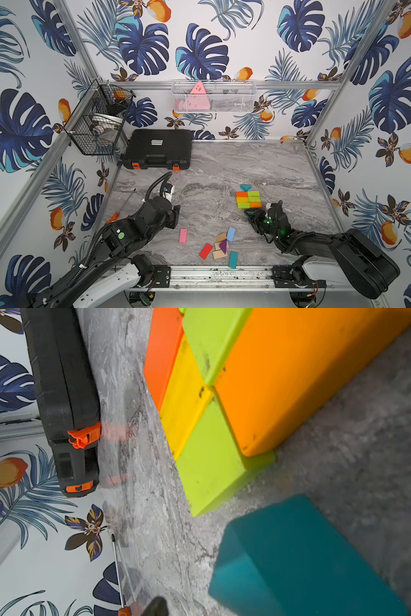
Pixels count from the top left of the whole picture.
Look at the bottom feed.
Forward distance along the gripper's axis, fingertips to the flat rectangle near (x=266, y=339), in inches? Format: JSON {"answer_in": 0.5}
